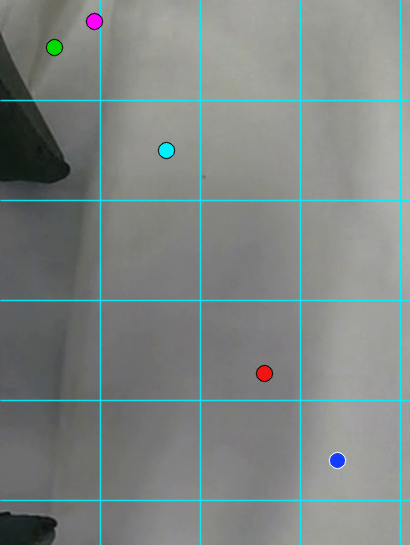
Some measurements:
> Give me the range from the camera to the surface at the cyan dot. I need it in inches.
6.0 inches
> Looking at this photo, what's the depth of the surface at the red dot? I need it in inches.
6.0 inches
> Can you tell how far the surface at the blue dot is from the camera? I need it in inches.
6.0 inches
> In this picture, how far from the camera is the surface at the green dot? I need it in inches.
6.0 inches
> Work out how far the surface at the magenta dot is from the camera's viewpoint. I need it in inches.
6.0 inches
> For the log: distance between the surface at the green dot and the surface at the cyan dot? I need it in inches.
1.3 inches
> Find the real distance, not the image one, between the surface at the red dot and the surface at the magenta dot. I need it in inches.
3.3 inches
